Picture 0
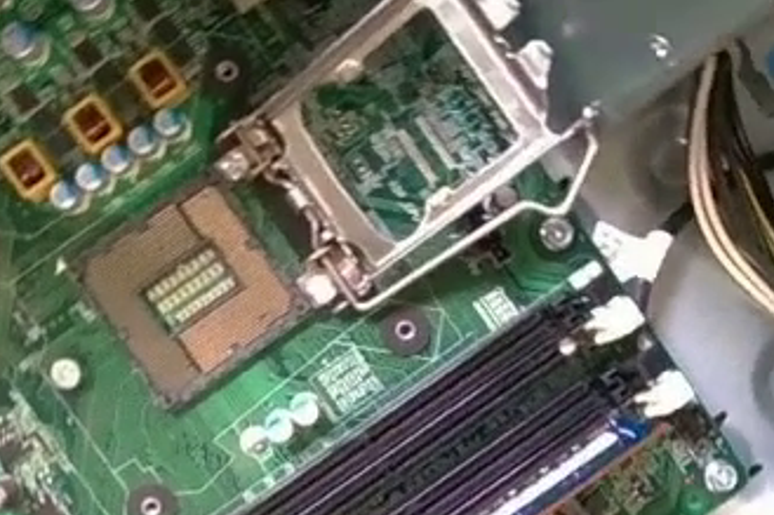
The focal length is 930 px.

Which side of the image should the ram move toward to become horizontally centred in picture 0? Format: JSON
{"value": "left"}

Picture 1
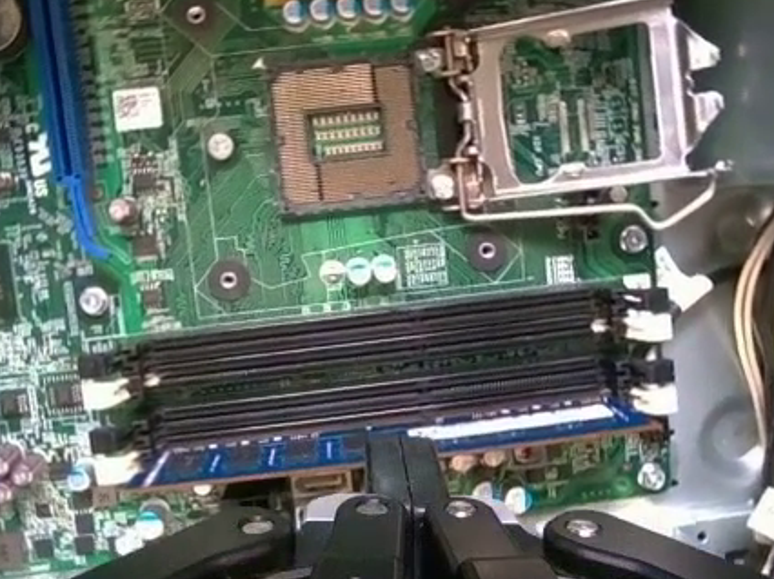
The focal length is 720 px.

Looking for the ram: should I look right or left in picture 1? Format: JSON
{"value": "left"}

